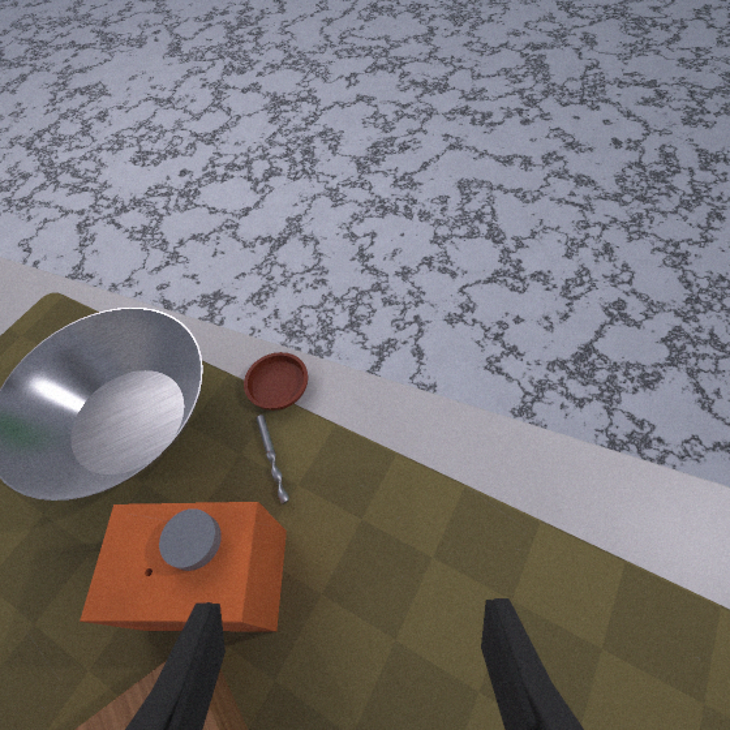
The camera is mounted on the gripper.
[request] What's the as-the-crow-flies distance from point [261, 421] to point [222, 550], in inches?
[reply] About 5 inches.
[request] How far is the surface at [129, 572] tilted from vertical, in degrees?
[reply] About 90 deg.
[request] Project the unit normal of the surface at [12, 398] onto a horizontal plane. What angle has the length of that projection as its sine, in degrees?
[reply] About 60 deg.
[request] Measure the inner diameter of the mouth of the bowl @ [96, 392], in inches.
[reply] About 6 inches.
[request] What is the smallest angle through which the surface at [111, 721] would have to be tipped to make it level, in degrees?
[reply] About 0 deg.
